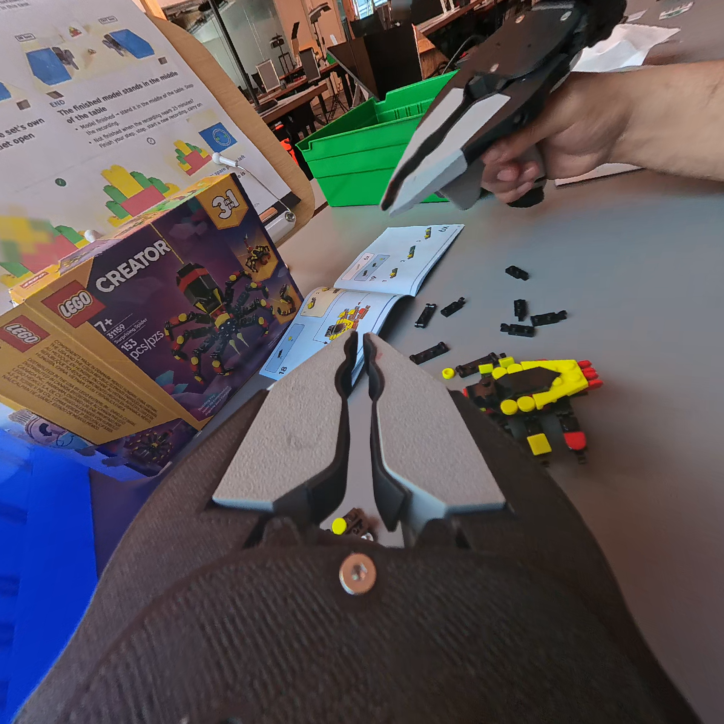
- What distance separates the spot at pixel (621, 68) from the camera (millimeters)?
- 363 millimeters
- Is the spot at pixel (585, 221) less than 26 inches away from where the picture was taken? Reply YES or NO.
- YES
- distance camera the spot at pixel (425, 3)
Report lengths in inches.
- 109.3 inches
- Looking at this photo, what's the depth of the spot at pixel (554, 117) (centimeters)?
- 21.2 centimeters
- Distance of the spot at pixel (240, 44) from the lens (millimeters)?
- 4851 millimeters
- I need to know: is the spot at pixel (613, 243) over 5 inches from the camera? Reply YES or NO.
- YES
